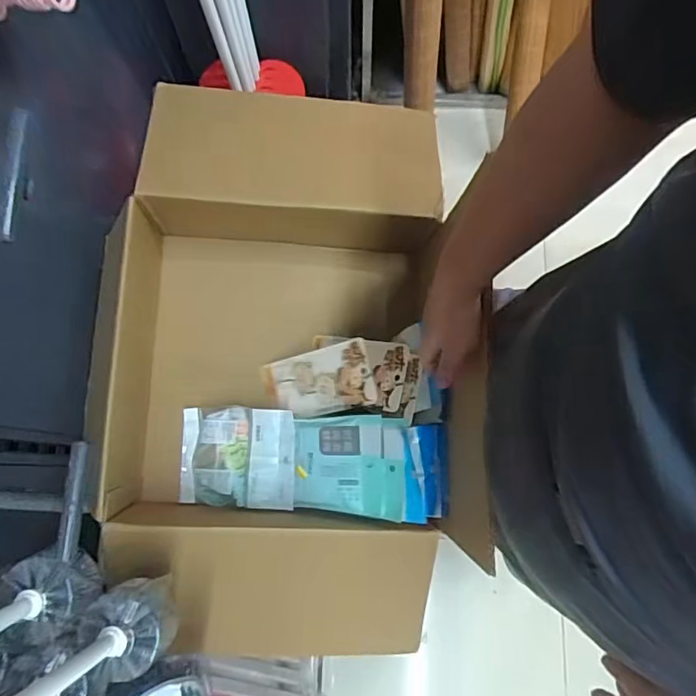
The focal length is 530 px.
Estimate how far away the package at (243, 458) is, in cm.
81.3
